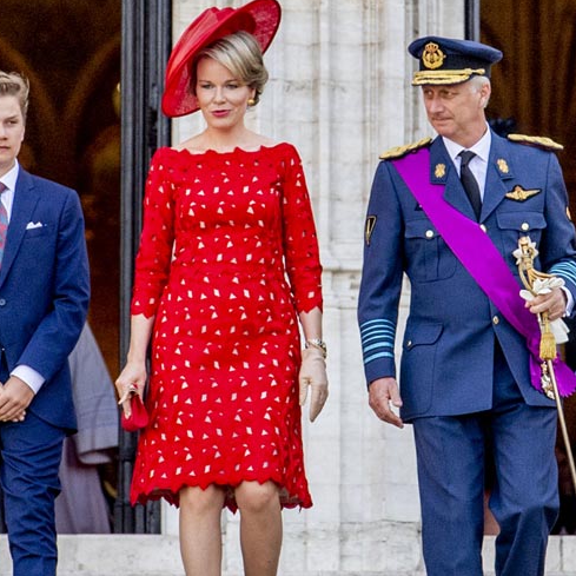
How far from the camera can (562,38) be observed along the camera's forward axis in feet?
135

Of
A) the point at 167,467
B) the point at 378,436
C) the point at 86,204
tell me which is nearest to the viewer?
the point at 167,467

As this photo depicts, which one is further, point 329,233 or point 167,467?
point 329,233

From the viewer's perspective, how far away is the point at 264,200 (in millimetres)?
15111

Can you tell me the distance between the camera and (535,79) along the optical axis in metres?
41.2

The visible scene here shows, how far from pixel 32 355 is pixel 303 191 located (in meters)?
0.95

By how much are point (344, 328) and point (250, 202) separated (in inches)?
185

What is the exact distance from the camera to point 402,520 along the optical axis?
19.8m

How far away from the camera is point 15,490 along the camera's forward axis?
15.3 meters

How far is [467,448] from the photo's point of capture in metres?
14.7

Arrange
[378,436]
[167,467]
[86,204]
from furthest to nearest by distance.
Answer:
[86,204], [378,436], [167,467]

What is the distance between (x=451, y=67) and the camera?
49.1 ft

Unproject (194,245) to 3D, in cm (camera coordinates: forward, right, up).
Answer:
(1511, -26, 12)

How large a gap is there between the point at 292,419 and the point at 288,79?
203 inches

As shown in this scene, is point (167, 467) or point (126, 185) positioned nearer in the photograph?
point (167, 467)

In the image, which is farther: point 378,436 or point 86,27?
point 86,27

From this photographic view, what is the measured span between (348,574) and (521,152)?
139 inches

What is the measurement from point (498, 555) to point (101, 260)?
29.0 meters

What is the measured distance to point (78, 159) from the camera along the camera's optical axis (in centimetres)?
4602

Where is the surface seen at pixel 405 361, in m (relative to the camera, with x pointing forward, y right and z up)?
(15.01, 0.33, -0.21)

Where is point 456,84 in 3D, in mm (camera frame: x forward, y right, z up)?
(15011, 474, 573)

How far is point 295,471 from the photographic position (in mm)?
14962

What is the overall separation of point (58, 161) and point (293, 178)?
100 ft
